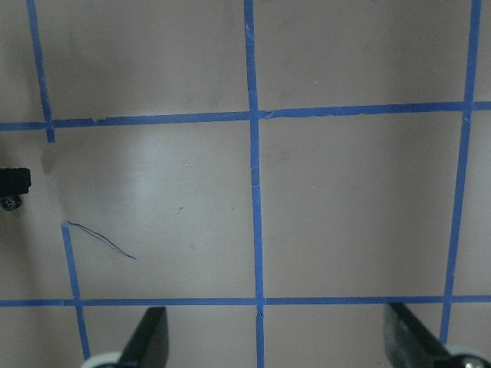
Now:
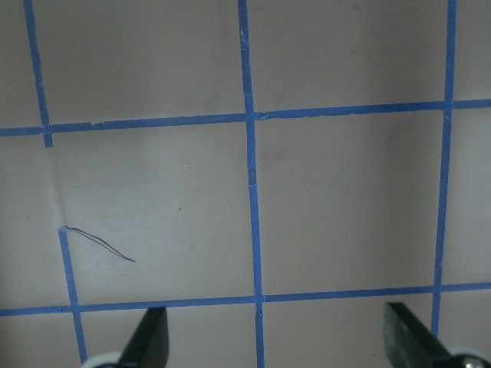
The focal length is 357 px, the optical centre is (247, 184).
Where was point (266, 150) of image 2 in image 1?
[270, 150]
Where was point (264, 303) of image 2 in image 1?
[265, 306]
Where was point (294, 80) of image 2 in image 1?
[301, 78]
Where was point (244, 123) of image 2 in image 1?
[247, 121]
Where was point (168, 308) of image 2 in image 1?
[168, 307]
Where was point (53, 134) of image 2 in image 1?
[55, 129]
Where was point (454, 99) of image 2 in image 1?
[474, 99]
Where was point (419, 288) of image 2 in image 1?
[428, 298]
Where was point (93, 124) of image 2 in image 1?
[94, 120]
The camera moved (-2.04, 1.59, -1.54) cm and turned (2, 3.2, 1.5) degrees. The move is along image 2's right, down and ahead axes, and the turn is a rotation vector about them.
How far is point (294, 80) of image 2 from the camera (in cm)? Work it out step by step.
In image 1: (301, 78)
Lens distortion: small
With the camera's turn undone = (301, 78) rotated by (-2, -3.2, -1.5) degrees = (278, 91)
Disparity in x = 278 - 294 = -16 px
Pixels from centre = 278 - 247 = 31 px
Depth = (focal length * move right - pixels from centre * move ahead) / disparity = (357 * (-2.04) - 31 * (-1.54)) / (-16) = (-728.28 - (-47.74)) / (-16) = -680.54 / (-16) = 42.5 cm
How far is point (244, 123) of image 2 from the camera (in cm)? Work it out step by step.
In image 1: (247, 121)
Lens distortion: small
With the camera's turn undone = (247, 121) rotated by (-2, -3.2, -1.5) degrees = (226, 134)
Disparity in x = 226 - 244 = -18 px
Pixels from centre = 226 - 247 = -21 px
Depth = (focal length * move right - pixels from centre * move ahead) / disparity = (357 * (-2.04) - (-21) * (-1.54)) / (-18) = (-728.28 - 32.34) / (-18) = -760.62 / (-18) = 42.3 cm
